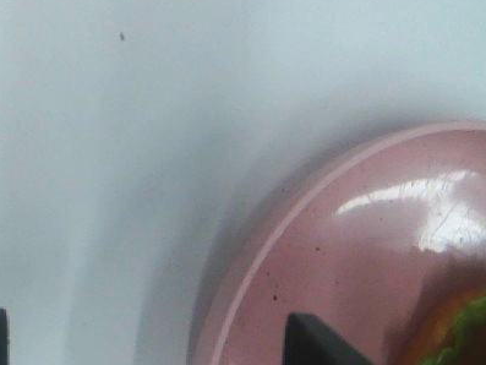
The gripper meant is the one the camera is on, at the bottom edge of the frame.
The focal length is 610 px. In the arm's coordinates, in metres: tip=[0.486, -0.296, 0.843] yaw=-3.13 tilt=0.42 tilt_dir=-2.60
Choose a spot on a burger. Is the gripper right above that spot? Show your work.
Burger: pixel (482, 350)
Where the gripper would land: (59, 258)
Gap right in the picture ~ 0.136 m
Gap up in the picture ~ -0.034 m
Picture right, in the arm's axes = (cos(yaw), sin(yaw)) = (cos(-3.13), sin(-3.13)) = (-1.000, -0.012)
Picture up, in the arm's axes = (-sin(yaw), cos(yaw)) = (0.012, -1.000)
Move = gap right * picture right + gap up * picture up = 0.136 * (-1.000, -0.012) + (-0.034) * (0.012, -1.000) = (-0.136, 0.032) m
Goal = tip + move = (0.486, -0.296) + (-0.136, 0.032) = (0.350, -0.264) m
Distance to move = sqrt((-0.136)**2 + 0.032**2) = 0.140 m
Lined up (within 0.02 m)? 0.140 >= 0.02, so no
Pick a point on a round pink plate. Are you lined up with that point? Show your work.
Round pink plate: pixel (337, 245)
Where the gripper would land: (59, 258)
Gap right in the picture ~ 0.095 m
Gap up in the picture ~ 0.000 m
Picture right, in the arm's axes = (cos(yaw), sin(yaw)) = (cos(-3.13), sin(-3.13)) = (-1.000, -0.012)
Picture up, in the arm's axes = (-sin(yaw), cos(yaw)) = (0.012, -1.000)
Move = gap right * picture right + gap up * picture up = 0.095 * (-1.000, -0.012) + 0.000 * (0.012, -1.000) = (-0.095, -0.001) m
Goal = tip + move = (0.486, -0.296) + (-0.095, -0.001) = (0.391, -0.297) m
Distance to move = sqrt((-0.095)**2 + (-0.001)**2) = 0.095 m
Lined up (within 0.02 m)? 0.095 >= 0.02, so no
